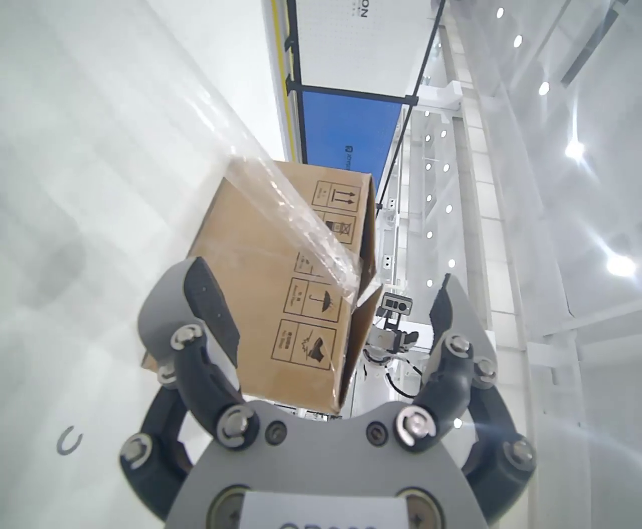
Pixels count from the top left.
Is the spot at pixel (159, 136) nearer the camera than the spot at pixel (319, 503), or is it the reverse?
The spot at pixel (319, 503)
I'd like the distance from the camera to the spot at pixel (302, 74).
2.03 m
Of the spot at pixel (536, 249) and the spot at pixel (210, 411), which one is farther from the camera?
The spot at pixel (536, 249)
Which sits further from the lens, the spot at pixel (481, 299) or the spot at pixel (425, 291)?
The spot at pixel (425, 291)
